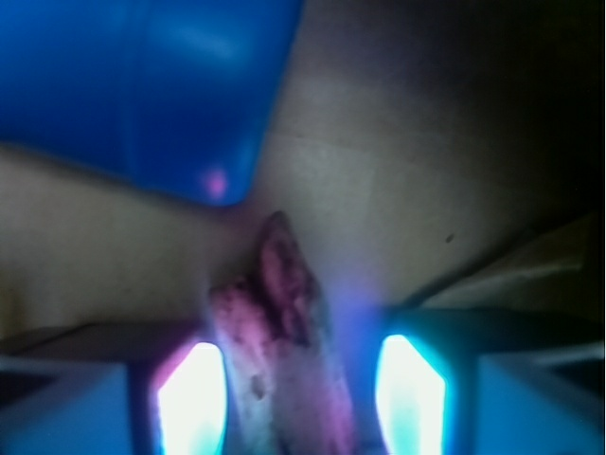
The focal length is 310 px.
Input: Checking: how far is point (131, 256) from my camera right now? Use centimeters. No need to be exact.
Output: 6cm
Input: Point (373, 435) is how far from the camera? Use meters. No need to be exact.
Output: 0.07m
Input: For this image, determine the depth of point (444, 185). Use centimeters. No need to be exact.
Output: 7cm
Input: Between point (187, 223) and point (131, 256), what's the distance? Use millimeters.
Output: 13mm
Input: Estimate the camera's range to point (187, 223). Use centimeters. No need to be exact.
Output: 6cm
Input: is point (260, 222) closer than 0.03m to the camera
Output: No
